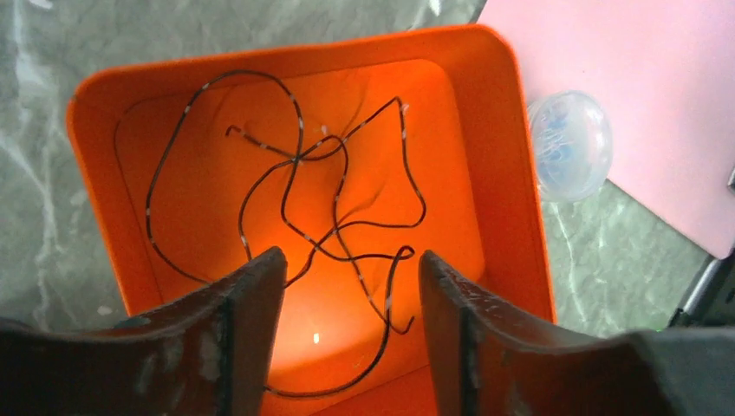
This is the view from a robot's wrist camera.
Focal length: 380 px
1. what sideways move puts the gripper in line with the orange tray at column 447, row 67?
5.1 centimeters right
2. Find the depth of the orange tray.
roughly 21.2 centimeters
